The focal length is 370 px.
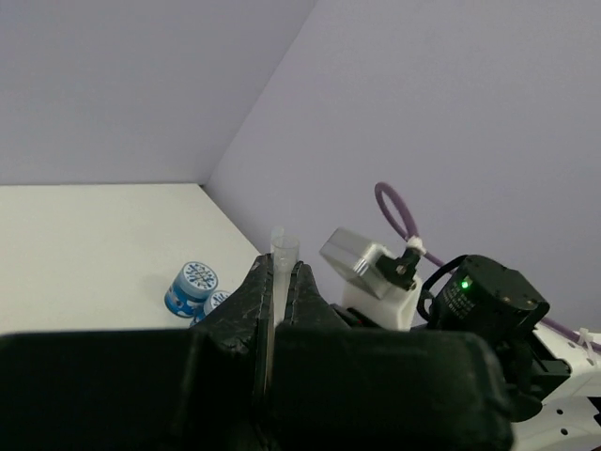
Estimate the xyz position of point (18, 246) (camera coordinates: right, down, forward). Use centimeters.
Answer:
(-40.1, 2.5, 51.8)

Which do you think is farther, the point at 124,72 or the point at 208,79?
the point at 208,79

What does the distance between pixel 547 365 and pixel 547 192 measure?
43.7 centimetres

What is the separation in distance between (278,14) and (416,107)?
337 mm

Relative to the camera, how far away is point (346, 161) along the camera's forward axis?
81.2 centimetres

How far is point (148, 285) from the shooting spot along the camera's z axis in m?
0.610

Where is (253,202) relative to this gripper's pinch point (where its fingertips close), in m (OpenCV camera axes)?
(-0.115, -0.084, 0.790)

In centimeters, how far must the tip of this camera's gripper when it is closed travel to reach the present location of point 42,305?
47.3

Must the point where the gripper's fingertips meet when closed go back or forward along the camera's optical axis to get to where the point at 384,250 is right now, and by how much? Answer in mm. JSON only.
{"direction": "forward", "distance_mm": 83}

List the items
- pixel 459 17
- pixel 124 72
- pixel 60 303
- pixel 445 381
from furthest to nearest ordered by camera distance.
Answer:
1. pixel 459 17
2. pixel 124 72
3. pixel 60 303
4. pixel 445 381

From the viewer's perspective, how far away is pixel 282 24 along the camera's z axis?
77.1cm

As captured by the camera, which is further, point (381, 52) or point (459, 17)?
point (381, 52)

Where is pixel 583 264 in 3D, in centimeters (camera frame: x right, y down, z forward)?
(48.8, 6.1, 62.9)

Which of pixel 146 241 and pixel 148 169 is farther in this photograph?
pixel 148 169

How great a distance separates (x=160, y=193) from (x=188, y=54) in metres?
0.312

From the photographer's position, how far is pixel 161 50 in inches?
23.97

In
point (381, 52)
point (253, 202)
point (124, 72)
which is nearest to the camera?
point (124, 72)

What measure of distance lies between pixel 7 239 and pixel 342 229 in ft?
1.689

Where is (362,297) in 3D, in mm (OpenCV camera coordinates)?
(43, 47, 256)

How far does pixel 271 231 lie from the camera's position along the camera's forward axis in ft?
3.025

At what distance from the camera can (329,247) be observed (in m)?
0.252

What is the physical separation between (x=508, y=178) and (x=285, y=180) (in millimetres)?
473

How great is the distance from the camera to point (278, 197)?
904mm

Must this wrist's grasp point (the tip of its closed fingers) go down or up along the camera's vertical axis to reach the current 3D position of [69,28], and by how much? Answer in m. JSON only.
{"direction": "up", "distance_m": 0.285}

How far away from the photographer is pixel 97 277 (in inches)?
22.02

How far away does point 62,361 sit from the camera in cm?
3.2

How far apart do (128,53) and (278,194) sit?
0.438 m
